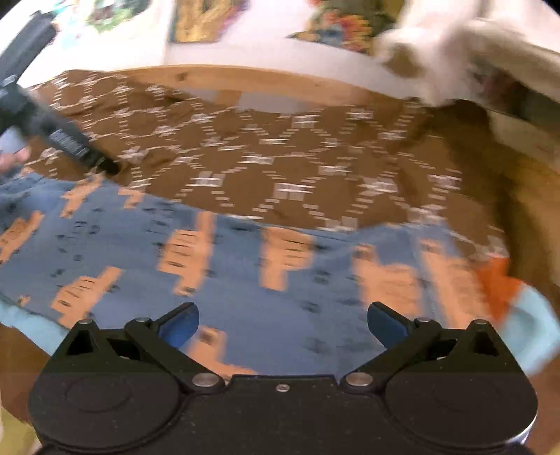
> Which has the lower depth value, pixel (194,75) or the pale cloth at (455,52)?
the pale cloth at (455,52)
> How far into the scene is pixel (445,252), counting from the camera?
21 centimetres
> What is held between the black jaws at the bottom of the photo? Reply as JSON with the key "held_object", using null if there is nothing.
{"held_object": null}
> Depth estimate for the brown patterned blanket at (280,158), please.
34 centimetres
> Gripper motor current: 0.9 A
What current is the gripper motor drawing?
0.9 A
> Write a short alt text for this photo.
A black two-fingered gripper faces a wooden-framed seat draped with a brown patterned cover and a blue and orange cloth.
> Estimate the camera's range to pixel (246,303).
20 centimetres
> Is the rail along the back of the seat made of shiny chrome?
No, it looks like wood.
